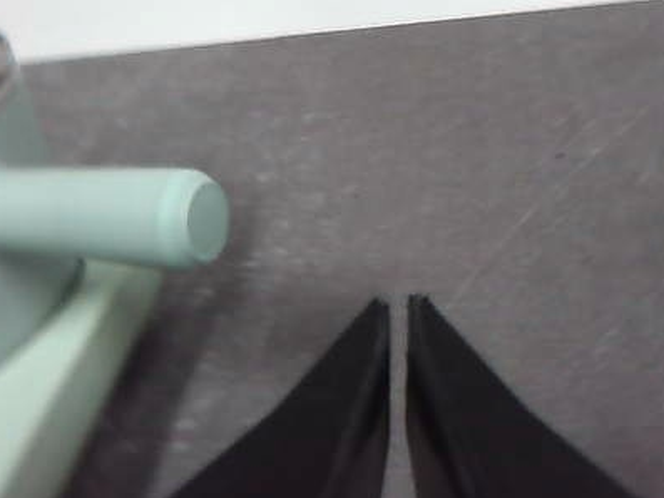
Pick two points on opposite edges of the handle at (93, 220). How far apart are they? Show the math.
Physical size ≈ 2.7 cm
Edges: (93, 169), (93, 256)
Size in pixels = 256 − 169 = 87 px
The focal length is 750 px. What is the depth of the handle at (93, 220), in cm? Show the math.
Distance from the camera = focal length × physical size ÷ size in pixels = 750 × 2.7 ÷ 87 = 23.3 cm
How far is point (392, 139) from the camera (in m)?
0.512
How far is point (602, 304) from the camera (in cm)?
33.8
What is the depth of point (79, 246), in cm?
24.0
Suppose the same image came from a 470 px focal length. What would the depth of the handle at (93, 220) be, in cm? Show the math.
Distance from the camera = focal length × physical size ÷ size in pixels = 470 × 2.7 ÷ 87 = 14.6 cm
